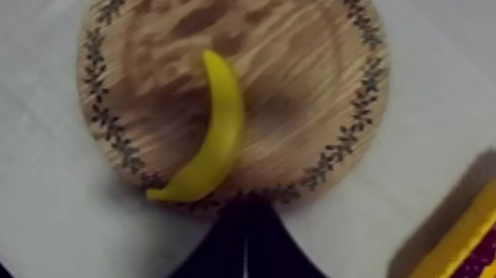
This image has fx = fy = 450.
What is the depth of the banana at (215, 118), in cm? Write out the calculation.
Actual span ≈ 12.2 cm
Endpoints: (181, 202), (234, 72)
Span in the image = √((234 − 181)² + (202 − 72)²) = 140 px
Depth = focal length × actual span / span in the image = 450 × 12.2 / 140 = 39.2 cm
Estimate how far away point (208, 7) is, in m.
0.435
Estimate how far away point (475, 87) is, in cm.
44.8
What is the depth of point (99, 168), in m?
0.401
